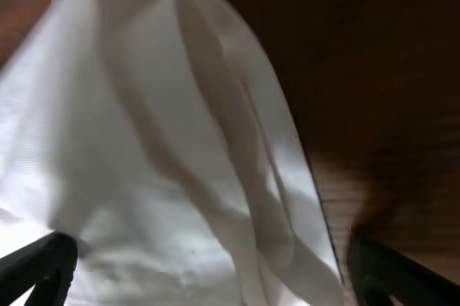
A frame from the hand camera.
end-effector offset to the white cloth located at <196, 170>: 6mm to the left, 24mm up, 15mm forward
